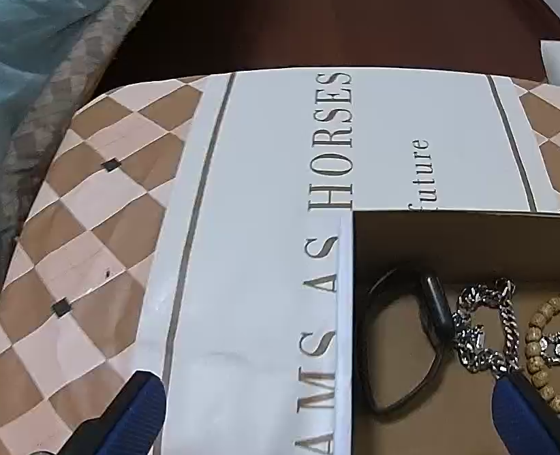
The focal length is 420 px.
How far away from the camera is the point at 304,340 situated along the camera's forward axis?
8.56 inches

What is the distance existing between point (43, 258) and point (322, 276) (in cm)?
20.0

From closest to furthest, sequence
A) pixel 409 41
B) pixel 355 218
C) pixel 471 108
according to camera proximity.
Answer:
pixel 355 218 < pixel 471 108 < pixel 409 41

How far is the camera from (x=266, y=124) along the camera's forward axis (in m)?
0.309

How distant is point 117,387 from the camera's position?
8.42 inches

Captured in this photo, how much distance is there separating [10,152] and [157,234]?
0.219 meters

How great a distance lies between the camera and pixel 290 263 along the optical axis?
0.244 m

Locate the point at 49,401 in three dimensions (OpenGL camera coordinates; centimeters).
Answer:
(-14.5, -10.2, -21.2)

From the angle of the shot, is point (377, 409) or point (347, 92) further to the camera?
point (347, 92)

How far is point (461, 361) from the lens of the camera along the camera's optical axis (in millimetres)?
197

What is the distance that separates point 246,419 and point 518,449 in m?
0.147

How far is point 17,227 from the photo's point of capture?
349 mm

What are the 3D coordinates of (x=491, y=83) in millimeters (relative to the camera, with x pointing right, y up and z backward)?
(179, 129, -314)

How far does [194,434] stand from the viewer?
0.643 feet

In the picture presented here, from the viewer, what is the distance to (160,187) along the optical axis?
28.8 cm

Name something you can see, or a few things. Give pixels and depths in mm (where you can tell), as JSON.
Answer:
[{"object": "black watch", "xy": [402, 338], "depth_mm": 209}, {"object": "printed white runner", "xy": [255, 270], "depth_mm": 244}, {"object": "open cardboard box", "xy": [494, 239], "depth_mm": 182}, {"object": "silver chain", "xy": [487, 331]}]

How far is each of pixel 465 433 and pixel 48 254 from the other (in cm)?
29.1

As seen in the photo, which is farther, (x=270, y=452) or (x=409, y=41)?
(x=409, y=41)
